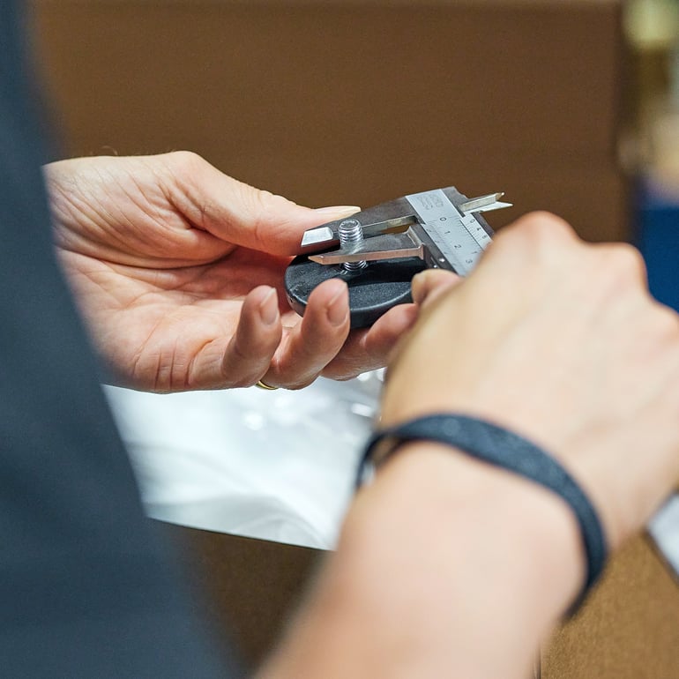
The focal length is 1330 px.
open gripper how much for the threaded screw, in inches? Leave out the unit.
0.4
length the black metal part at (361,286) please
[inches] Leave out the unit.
1.9
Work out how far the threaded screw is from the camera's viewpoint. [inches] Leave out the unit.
20.1
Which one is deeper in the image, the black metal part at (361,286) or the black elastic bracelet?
black metal part
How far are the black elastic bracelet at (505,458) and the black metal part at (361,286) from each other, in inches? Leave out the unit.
7.3
